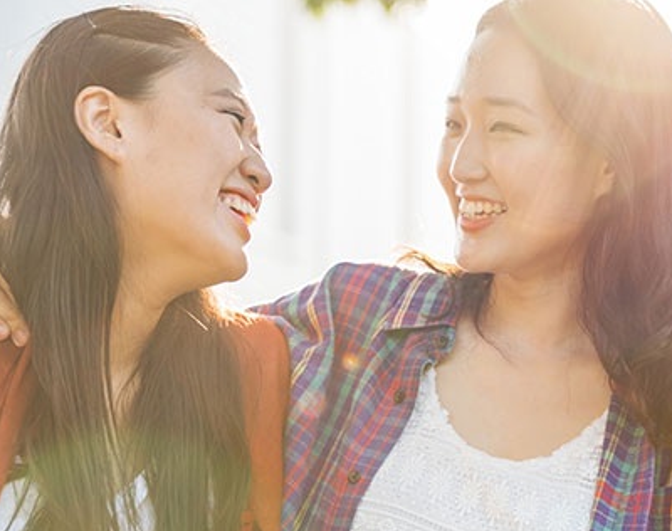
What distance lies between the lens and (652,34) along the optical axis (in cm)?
299

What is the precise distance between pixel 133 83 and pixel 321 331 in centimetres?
70

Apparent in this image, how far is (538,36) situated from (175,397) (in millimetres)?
1125

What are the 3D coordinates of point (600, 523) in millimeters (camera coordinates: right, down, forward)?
(549, 535, 2677)

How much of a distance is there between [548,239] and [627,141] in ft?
0.98

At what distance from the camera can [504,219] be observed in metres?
2.80

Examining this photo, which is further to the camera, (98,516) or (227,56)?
(227,56)

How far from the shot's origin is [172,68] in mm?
2653

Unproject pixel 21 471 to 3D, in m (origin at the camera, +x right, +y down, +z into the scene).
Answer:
(-0.58, 0.38, 2.40)

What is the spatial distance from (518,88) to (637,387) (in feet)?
2.29

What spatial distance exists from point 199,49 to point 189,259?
45 centimetres

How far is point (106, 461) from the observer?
2.47 m

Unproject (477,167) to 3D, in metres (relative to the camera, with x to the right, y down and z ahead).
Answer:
(0.30, -0.21, 2.79)

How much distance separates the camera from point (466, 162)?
2.80m

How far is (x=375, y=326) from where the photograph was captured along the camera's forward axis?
2.96m

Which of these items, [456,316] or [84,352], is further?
[456,316]

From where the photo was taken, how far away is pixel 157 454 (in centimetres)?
257

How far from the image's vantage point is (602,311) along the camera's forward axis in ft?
9.62

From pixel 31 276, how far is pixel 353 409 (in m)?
0.75

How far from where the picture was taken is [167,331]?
275 cm
